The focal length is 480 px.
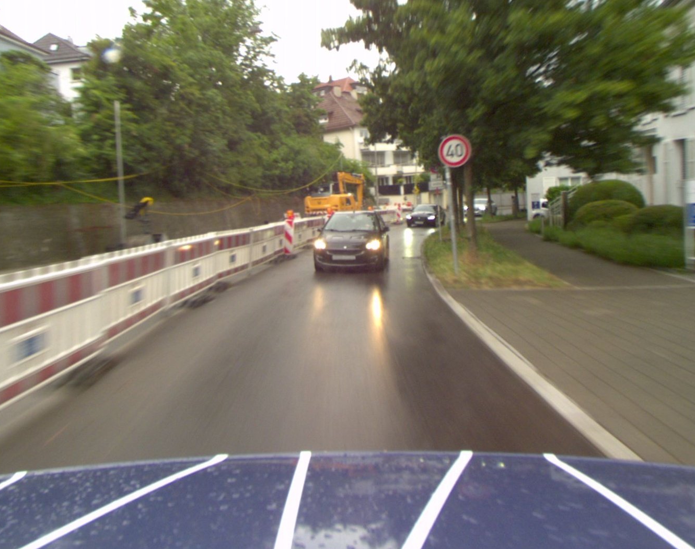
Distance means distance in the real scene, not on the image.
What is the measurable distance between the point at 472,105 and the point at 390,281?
157 inches

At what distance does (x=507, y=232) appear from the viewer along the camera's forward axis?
73.6 ft

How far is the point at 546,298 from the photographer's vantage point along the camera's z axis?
831 cm

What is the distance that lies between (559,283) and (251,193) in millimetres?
24407

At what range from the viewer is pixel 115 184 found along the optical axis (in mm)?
18967

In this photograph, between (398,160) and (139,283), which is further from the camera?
(398,160)

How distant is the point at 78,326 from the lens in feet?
13.9

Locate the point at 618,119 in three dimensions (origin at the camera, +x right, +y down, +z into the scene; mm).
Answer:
(4290, -2513, 7800)

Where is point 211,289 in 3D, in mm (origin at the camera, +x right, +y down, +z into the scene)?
(-2529, 255, 8561)

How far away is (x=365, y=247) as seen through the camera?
11690 mm

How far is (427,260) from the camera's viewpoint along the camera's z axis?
1276 centimetres

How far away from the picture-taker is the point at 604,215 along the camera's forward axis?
14.6m

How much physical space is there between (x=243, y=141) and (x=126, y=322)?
28.6 meters

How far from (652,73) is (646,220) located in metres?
4.85

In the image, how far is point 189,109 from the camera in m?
21.1

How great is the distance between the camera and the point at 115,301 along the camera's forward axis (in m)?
5.11

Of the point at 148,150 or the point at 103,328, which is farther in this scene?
the point at 148,150

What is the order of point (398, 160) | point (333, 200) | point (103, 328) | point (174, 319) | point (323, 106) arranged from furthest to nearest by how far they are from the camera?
point (398, 160) > point (323, 106) > point (333, 200) > point (174, 319) > point (103, 328)

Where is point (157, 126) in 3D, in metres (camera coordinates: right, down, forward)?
(-8.11, -6.24, 18.81)

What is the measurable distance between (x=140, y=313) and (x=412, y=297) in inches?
187

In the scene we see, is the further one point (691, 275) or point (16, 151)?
point (16, 151)

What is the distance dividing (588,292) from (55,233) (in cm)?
1543

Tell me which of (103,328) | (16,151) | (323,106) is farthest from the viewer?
(323,106)
